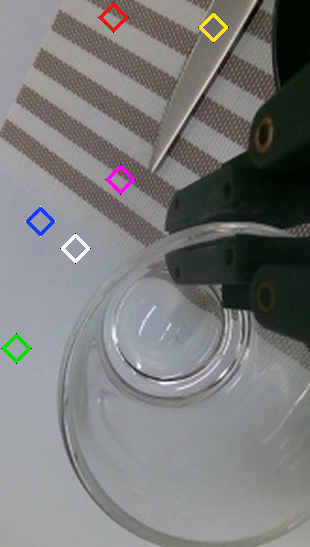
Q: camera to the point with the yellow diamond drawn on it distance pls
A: 19.6 cm
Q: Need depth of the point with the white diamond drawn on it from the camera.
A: 23.6 cm
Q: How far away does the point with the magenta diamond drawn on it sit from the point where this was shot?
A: 22.3 cm
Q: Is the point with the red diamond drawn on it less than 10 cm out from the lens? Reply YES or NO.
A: NO
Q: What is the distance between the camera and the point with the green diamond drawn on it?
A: 25.6 cm
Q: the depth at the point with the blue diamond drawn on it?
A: 24.5 cm
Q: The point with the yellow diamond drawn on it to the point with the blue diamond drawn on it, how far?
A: 13.9 cm
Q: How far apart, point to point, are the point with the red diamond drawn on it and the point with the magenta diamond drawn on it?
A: 8.6 cm
